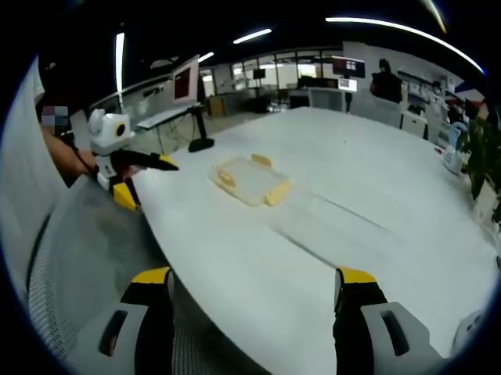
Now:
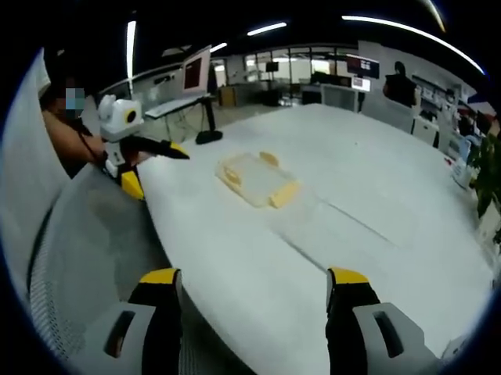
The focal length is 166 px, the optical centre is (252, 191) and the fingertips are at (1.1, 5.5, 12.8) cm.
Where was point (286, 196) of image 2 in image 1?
[280, 195]
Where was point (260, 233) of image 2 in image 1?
[257, 231]
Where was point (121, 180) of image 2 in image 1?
[113, 191]
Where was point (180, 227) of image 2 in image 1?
[177, 232]
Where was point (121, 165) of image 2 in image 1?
[113, 177]
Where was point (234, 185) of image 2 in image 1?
[228, 187]
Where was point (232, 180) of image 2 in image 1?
[226, 183]
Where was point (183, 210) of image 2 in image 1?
[178, 216]
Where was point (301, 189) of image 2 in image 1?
[295, 187]
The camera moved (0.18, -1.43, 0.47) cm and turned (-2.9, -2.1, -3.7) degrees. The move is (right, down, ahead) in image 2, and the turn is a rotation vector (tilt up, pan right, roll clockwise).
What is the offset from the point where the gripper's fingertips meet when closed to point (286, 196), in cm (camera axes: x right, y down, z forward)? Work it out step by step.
Same point in image 1: (280, 195)
Lens distortion: small
With the camera's turn undone = (280, 195) rotated by (2.9, 2.1, 3.7) degrees = (286, 189)
Disparity in y = 189 - 196 = -7 px, too small to triangulate
Depth: about 29.5 cm
Right of the camera = (x - centre x) * depth / focal length = (286 - 252) * 29.5 / 166 = 6.0 cm
Down from the camera = (y - centre y) * depth / focal length = (196 - 191) * 29.5 / 166 = 0.9 cm
From the fingertips = (right, down, depth) - fingertips = (6.0, 0.9, 29.5) - (1.1, 5.5, 12.8) = (4.9, -4.6, 16.7) cm
Would the fingertips close on that exact spot? no
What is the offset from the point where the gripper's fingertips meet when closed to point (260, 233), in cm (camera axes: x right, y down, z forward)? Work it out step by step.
Same point in image 1: (257, 231)
Lens distortion: small
With the camera's turn undone = (257, 231) rotated by (2.9, 2.1, 3.7) degrees = (261, 223)
Disparity in y = 223 - 233 = -10 px
Pixels from centre = 223 - 191 = 32 px
Depth = (focal length * move down - pixels from centre * move ahead) / disparity = (166 * (-1.43) - 32 * 0.47) / (-10) = (-237.38 - 15.04) / (-10) = -252.42 / (-10) = 25.2 cm
Right of the camera: about 1.1 cm
Down from the camera: about 6.6 cm
From the fingertips = (right, down, depth) - fingertips = (1.1, 6.6, 25.2) - (1.1, 5.5, 12.8) = (0.0, 1.1, 12.4) cm
Would the fingertips close on that exact spot? no
